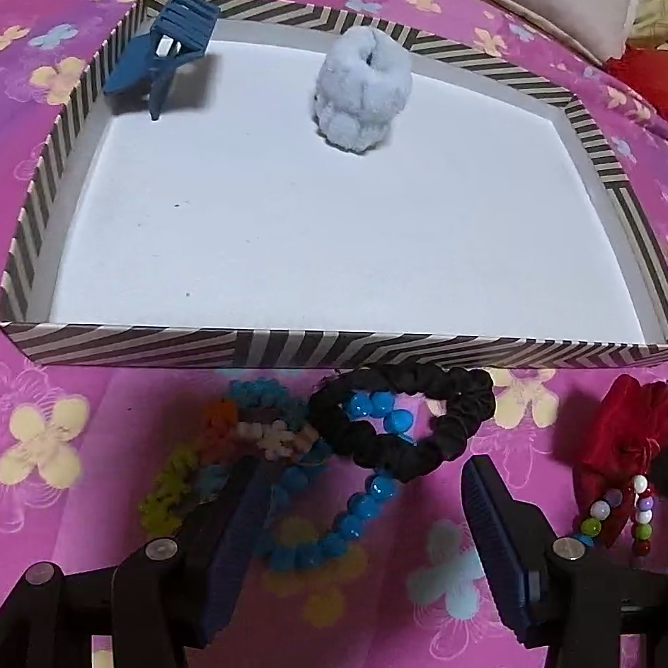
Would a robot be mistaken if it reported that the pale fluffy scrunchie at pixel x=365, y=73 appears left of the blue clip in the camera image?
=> yes
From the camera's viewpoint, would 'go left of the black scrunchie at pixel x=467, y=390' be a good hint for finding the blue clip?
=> yes
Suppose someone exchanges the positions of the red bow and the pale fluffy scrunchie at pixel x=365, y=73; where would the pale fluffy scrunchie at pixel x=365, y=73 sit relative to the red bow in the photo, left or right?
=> right
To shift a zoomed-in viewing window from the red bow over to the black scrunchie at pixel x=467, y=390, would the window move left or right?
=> left
